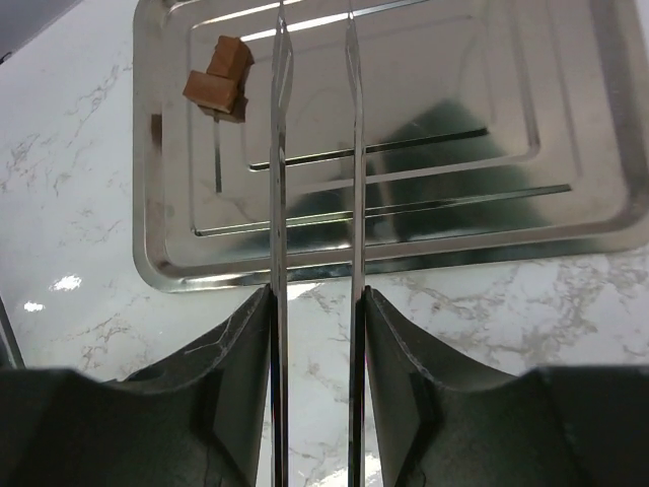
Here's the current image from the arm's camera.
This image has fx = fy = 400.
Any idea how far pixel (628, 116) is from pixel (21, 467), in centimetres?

30.8

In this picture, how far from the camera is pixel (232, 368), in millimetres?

82

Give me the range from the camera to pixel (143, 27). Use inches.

12.7

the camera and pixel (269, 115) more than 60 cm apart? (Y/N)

N

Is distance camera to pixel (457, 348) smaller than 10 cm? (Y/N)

N

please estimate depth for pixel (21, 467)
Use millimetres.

31

